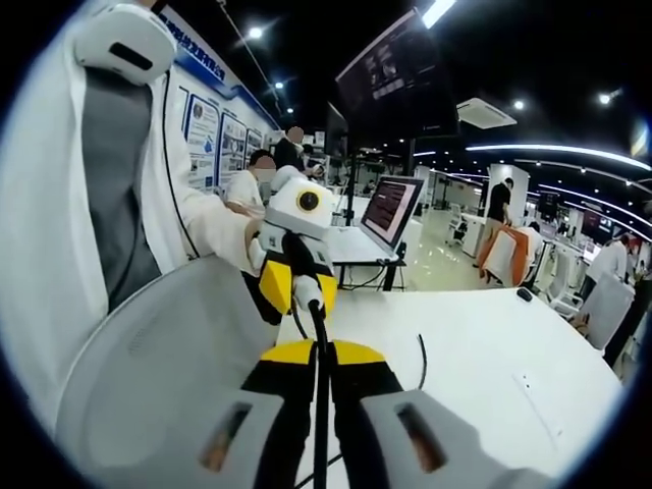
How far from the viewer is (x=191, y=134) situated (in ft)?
5.545

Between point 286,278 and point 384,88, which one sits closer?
point 286,278

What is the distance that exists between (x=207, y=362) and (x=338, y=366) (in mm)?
283

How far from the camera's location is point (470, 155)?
4.278 meters

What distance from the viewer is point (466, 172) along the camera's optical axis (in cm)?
450.2

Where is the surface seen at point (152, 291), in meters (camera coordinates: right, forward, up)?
(-0.220, 0.202, -0.059)

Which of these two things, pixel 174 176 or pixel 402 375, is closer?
pixel 174 176

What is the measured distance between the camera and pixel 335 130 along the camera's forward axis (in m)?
1.427

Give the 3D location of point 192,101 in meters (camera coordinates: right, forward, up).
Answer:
(-1.400, 1.542, 1.506)

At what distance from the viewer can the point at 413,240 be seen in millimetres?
2111

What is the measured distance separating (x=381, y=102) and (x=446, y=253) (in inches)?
144.92

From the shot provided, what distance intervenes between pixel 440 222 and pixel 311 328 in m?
5.160

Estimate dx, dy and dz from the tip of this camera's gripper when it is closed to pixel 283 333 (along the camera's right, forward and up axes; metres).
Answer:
(-0.105, 0.353, -0.151)

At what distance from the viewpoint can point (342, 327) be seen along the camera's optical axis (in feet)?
1.705

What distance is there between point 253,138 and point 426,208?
14.242 ft

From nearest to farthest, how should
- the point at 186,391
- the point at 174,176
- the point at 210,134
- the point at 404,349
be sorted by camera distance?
the point at 186,391
the point at 174,176
the point at 404,349
the point at 210,134

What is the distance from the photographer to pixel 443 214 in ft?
15.722

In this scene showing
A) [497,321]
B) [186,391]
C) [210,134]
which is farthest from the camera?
[210,134]

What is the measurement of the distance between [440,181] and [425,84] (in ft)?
17.405

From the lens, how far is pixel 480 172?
436.6 centimetres

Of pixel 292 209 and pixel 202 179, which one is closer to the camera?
pixel 292 209

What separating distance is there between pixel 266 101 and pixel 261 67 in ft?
3.422

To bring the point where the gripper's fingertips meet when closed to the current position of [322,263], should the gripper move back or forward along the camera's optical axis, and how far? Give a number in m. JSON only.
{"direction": "forward", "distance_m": 0.096}

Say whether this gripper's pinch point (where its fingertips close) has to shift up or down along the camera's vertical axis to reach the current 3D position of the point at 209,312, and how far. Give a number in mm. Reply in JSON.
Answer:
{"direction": "down", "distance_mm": 46}

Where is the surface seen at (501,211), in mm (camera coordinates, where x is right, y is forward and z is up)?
(2689, 2437, 515)

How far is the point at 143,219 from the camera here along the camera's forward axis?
0.215 metres

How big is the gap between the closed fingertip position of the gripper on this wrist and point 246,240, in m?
0.219
